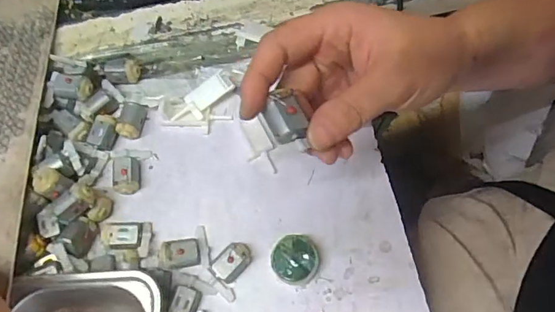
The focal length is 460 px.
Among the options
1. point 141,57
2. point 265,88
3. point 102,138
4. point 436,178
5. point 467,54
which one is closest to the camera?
point 265,88

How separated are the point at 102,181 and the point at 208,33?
0.15 metres

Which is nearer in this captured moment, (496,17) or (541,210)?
(496,17)

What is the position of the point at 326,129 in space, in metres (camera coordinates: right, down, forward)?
(0.025, -0.014, 0.236)

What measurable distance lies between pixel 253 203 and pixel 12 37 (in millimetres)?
254

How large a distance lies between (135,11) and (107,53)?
48mm

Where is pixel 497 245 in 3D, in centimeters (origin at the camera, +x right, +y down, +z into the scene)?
(18.7, 7.6, 40.2)

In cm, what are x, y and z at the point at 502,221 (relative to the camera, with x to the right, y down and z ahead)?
(19.7, 5.7, 41.2)

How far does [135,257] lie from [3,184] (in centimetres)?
10.7

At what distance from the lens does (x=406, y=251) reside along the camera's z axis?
1.132ft

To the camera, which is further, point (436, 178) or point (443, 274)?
point (436, 178)

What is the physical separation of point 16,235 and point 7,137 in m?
0.08

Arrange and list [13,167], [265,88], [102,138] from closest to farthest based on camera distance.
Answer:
[265,88] < [13,167] < [102,138]

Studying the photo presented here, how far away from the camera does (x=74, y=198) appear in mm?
332

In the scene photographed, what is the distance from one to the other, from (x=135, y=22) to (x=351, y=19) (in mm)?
234

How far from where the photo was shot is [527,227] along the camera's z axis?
0.40 metres

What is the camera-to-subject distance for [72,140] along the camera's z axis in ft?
1.22

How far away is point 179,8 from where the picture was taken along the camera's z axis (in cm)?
40.8

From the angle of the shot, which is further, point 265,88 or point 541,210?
point 541,210

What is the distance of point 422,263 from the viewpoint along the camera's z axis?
1.310 feet

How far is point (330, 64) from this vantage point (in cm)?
26.1

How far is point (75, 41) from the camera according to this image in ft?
1.31

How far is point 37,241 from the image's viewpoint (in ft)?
1.09
